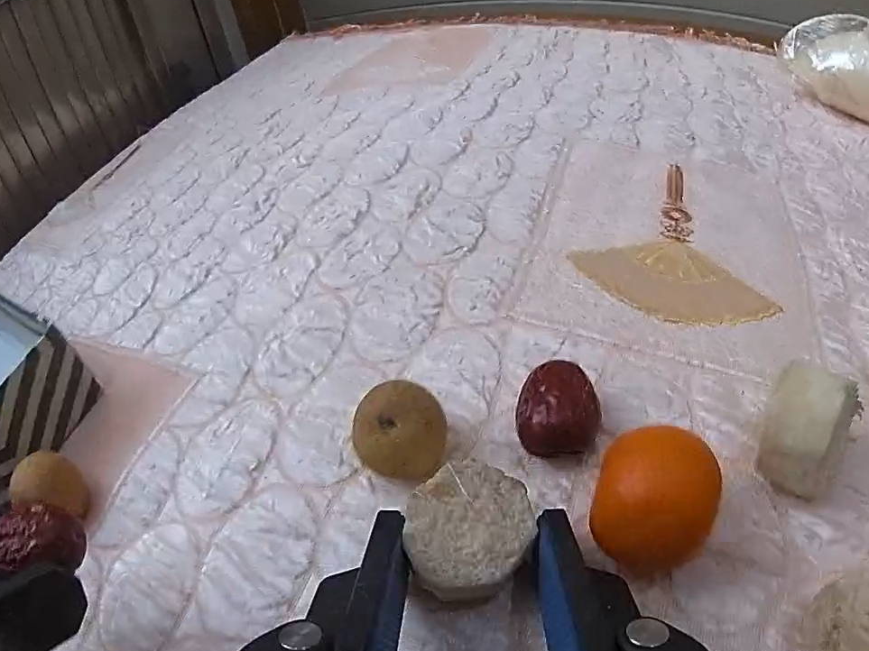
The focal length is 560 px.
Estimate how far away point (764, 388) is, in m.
0.145
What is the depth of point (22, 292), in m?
0.251
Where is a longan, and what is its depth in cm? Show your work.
Pixel: (401, 428)
Edge pixels: (392, 480), (409, 380)
Size in pixels = √((409 - 392)² + (480 - 380)²) = 101 px
True size ≈ 2.5 cm
Distance from the camera = focal length · true size / size in pixels = 560 · 2.5 / 101 = 13.9 cm
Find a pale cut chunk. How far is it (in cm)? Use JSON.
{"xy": [466, 528], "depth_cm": 11.3}
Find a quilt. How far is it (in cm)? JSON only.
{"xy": [365, 217], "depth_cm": 22.7}
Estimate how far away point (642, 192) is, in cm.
21.4
